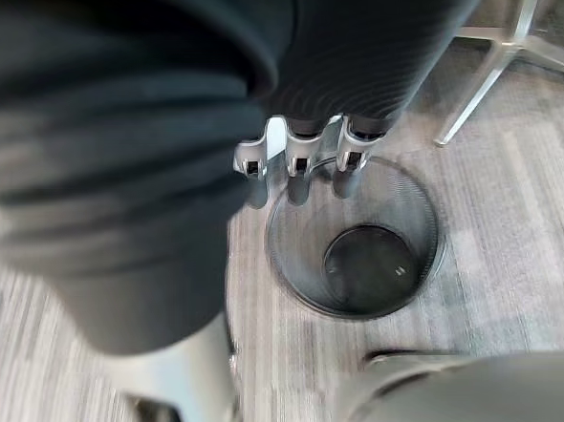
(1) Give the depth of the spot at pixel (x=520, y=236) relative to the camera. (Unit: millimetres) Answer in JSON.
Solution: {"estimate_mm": 525}
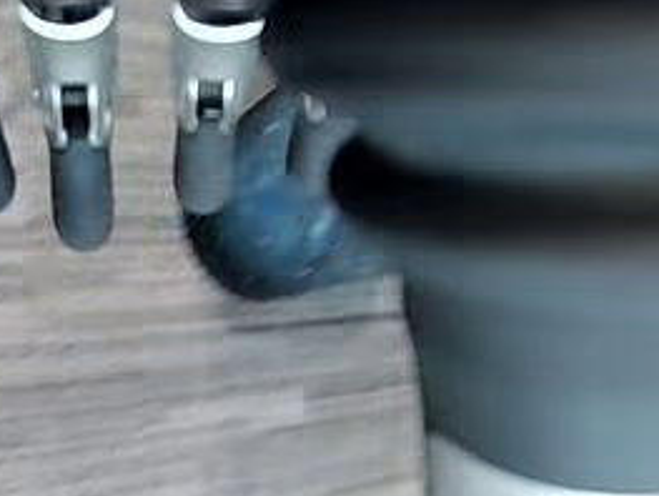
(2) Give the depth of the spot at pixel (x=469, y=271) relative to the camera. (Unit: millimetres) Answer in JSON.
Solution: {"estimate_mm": 92}
